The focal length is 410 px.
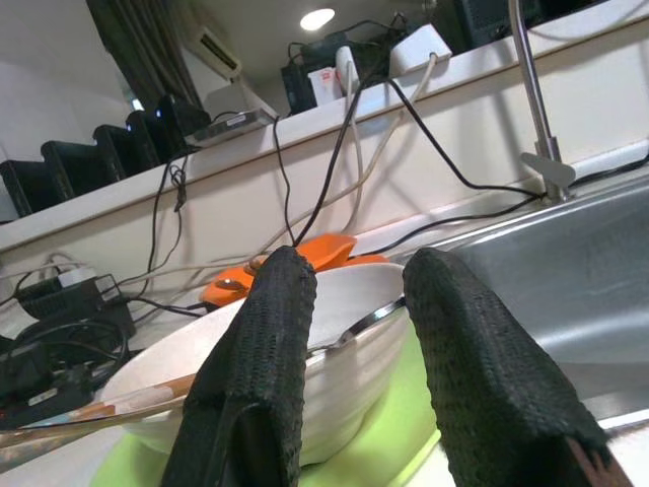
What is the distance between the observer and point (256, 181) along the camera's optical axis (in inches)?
25.49

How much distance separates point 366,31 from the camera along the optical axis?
658 millimetres

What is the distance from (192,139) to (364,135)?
254 millimetres

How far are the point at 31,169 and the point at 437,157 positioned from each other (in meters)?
0.734

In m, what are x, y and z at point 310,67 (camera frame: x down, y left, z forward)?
(-0.282, 0.029, 0.657)

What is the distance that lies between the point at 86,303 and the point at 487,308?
66.2cm

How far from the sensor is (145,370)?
9.14 inches

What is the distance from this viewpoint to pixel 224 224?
2.172 ft

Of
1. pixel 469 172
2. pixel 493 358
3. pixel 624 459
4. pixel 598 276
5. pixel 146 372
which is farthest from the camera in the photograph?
pixel 469 172

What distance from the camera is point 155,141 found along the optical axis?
70.3 cm

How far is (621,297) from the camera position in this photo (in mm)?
534

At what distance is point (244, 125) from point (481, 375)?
1.858ft

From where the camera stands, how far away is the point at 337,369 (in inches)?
5.99

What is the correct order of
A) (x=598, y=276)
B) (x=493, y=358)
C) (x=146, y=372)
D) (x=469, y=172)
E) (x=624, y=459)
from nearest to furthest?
1. (x=493, y=358)
2. (x=624, y=459)
3. (x=146, y=372)
4. (x=598, y=276)
5. (x=469, y=172)

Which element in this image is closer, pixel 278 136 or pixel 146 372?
pixel 146 372

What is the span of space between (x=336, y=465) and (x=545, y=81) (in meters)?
0.623

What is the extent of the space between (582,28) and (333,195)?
0.413 meters

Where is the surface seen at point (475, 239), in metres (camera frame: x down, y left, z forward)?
(-0.003, -0.192, 0.537)

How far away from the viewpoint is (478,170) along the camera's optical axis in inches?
24.82

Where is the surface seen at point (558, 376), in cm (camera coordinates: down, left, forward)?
(2.0, -3.4, 6.0)

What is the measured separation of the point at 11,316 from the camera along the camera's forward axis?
564 millimetres

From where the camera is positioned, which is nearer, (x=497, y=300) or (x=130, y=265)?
(x=497, y=300)

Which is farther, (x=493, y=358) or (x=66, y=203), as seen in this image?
(x=66, y=203)
